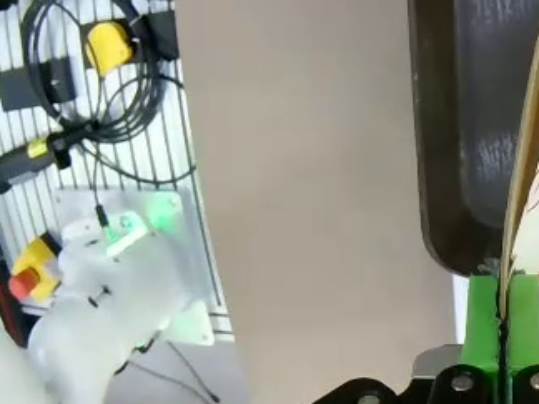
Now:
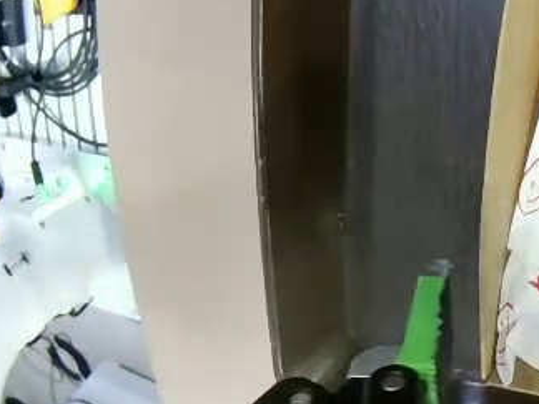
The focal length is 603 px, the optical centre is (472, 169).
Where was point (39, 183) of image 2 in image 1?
[104, 225]
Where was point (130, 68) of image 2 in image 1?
[216, 93]
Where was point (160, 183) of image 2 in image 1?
[250, 192]
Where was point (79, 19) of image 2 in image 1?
[132, 68]
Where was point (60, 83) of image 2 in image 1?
[116, 131]
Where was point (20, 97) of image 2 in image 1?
[74, 149]
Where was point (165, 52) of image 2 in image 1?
[250, 74]
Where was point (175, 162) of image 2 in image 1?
[264, 170]
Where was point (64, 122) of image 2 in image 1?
[121, 166]
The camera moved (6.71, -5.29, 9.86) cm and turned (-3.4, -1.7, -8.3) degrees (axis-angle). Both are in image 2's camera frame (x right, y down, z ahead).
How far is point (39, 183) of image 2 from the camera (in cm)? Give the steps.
Same point in image 1: (104, 225)
Lens distortion: too large to triangulate
Depth by eye ≈ 60.4 cm
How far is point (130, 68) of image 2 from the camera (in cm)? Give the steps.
Same point in image 1: (216, 93)
Lens distortion: too large to triangulate
Depth by eye ≈ 42.7 cm
